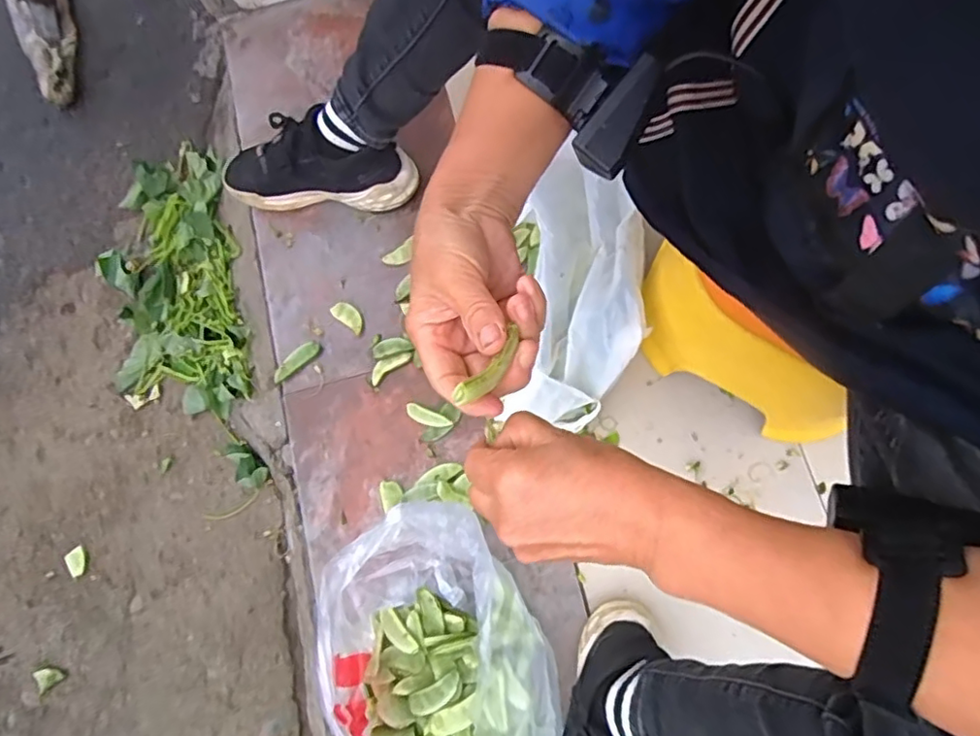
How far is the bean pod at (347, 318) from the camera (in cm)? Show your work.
Opposite edges: (332, 306), (362, 331)
Actual size ≈ 5.2 cm
Apparent size = √((362 − 332)² + (331 − 306)²) = 39 px
Focal length ≈ 610 px
Distance from the camera = focal length × actual size ÷ apparent size = 610 × 5.2 ÷ 39 = 81.3 cm
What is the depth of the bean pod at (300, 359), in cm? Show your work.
Opposite edges: (273, 378), (320, 344)
Actual size ≈ 7.5 cm
Apparent size = √((320 − 273)² + (378 − 344)²) = 58 px
Distance from the camera = focal length × actual size ÷ apparent size = 610 × 7.5 ÷ 58 = 78.9 cm
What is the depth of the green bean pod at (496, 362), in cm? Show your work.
Opposite edges: (519, 333), (456, 406)
Actual size ≈ 5.1 cm
Apparent size = √((519 − 456)² + (406 − 333)²) = 96 px
Distance from the camera = focal length × actual size ÷ apparent size = 610 × 5.1 ÷ 96 = 32.4 cm
